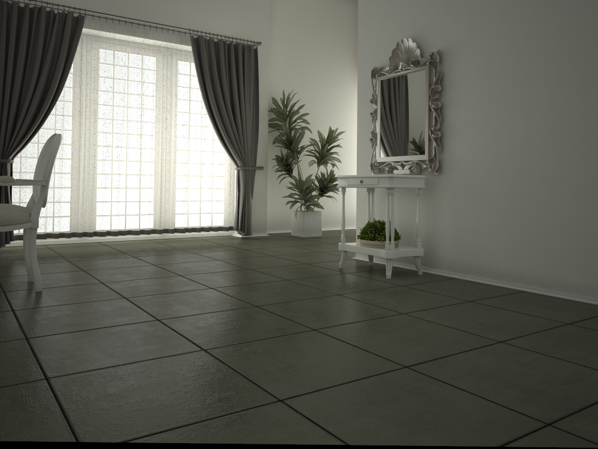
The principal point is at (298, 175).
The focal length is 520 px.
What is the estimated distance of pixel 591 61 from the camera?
10.7 feet

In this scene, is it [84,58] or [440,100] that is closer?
[440,100]

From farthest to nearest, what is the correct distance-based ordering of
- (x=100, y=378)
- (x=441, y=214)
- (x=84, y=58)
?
(x=84, y=58) → (x=441, y=214) → (x=100, y=378)

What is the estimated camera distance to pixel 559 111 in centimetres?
342

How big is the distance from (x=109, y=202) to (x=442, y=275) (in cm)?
394

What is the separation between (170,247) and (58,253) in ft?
3.82

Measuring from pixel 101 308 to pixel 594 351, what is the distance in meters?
2.51

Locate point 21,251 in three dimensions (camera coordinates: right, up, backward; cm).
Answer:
(-289, -78, -537)

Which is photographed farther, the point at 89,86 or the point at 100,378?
the point at 89,86

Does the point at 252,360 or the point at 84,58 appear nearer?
the point at 252,360

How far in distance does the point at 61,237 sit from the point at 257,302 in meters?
3.59

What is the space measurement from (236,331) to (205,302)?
668mm

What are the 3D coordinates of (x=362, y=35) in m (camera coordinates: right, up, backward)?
(0.62, 1.37, -5.07)

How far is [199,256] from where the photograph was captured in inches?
201

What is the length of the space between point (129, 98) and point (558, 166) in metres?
4.73

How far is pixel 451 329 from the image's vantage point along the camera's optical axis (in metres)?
2.58

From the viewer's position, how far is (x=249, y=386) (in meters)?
1.82

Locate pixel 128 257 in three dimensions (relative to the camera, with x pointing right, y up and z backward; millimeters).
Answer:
(-1650, -789, -4980)

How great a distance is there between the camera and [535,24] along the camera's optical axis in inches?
140

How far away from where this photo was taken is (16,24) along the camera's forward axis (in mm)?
5350

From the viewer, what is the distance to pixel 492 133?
12.6 feet

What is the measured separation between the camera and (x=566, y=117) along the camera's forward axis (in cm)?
338

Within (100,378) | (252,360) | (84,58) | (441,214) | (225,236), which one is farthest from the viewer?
(225,236)
